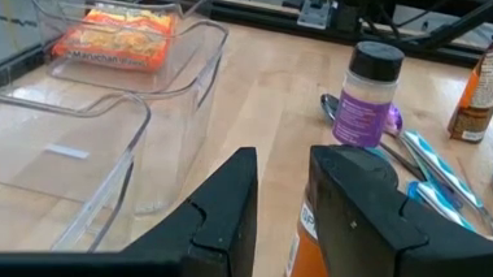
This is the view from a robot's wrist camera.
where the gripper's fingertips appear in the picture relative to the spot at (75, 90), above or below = below
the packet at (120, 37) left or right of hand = left
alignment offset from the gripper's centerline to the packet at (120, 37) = 14.0 cm to the left, then 4.8 cm down
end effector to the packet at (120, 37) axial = 33.9 cm
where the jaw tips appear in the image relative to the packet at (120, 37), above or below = below
